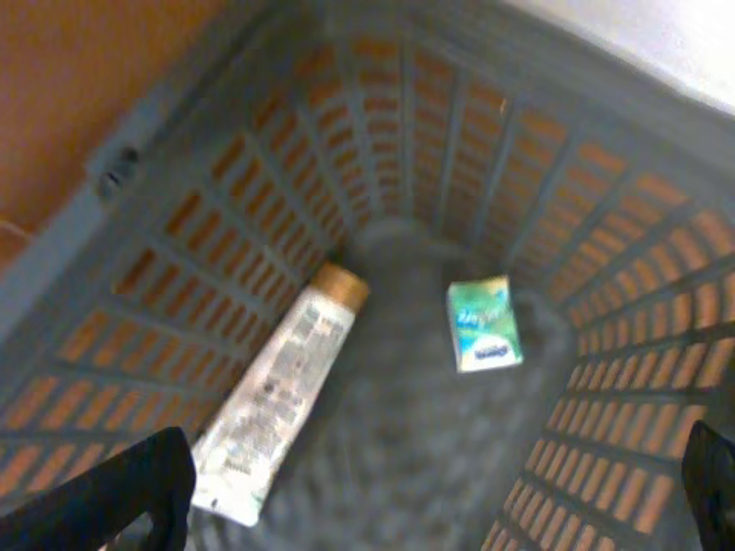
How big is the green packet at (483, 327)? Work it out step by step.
Actual span ≈ 7.4 cm
Edge pixels: (476, 282), (491, 368)
Span in the image = √((491 - 476)² + (368 - 282)²) = 87 px
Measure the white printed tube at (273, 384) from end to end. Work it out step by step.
Actual span ≈ 21.3 cm
Edge pixels: (212, 512), (331, 265)
Span in the image = √((331 - 212)² + (512 - 265)²) = 274 px
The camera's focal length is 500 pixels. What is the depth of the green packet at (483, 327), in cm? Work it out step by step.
Depth = focal length · actual span / span in the image = 500 · 7.4 / 87 = 42.5 cm
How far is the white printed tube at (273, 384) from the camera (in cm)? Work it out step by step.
Depth = focal length · actual span / span in the image = 500 · 21.3 / 274 = 38.9 cm
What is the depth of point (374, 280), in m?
0.451
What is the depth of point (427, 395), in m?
0.429
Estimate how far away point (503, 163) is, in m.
0.307
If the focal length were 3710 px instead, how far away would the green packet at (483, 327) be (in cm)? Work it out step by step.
Depth = focal length · actual span / span in the image = 3710 · 7.4 / 87 = 315.6 cm
